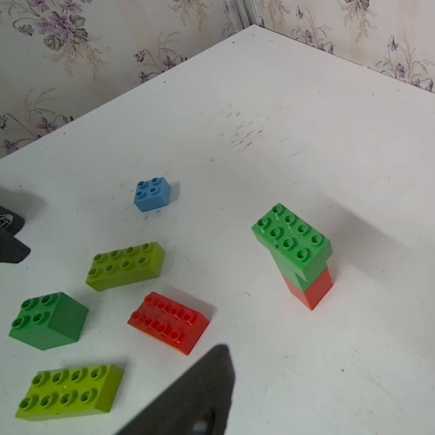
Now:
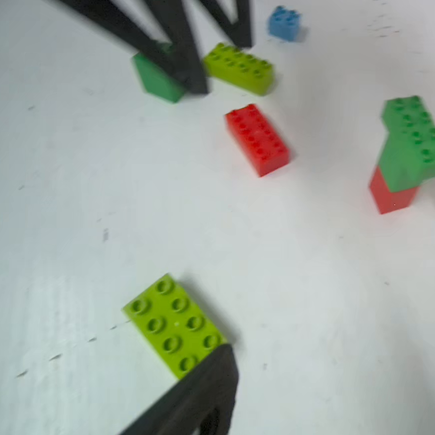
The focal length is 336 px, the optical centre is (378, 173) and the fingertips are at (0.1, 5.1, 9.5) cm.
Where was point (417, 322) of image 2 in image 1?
[383, 385]
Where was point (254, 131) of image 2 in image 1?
[161, 319]
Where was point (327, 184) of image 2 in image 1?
[254, 316]
